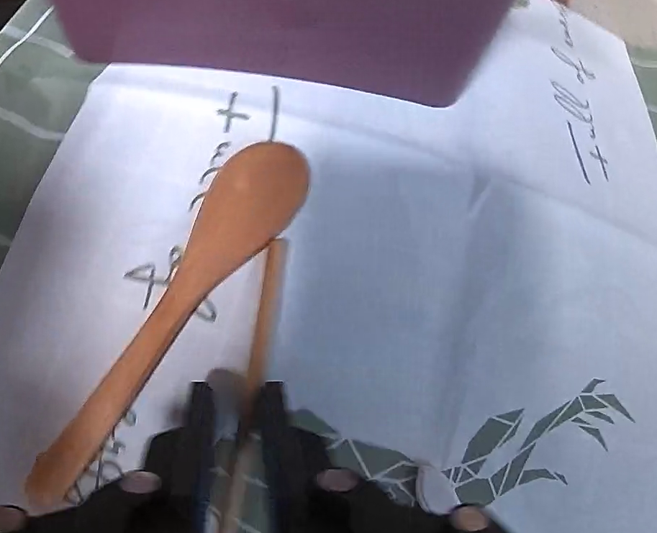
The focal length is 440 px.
1. distance from camera to the smooth wooden spoon at <208, 252>? Round it.
14 centimeters
2. Say which is more distant from the camera: the spot at <88, 388> or the spot at <534, 13>.
the spot at <534, 13>
3. How far is the spot at <565, 446> to the spot at <588, 361>? Round it.
3 centimeters
4. Locate a white paper with one point.
<453, 296>
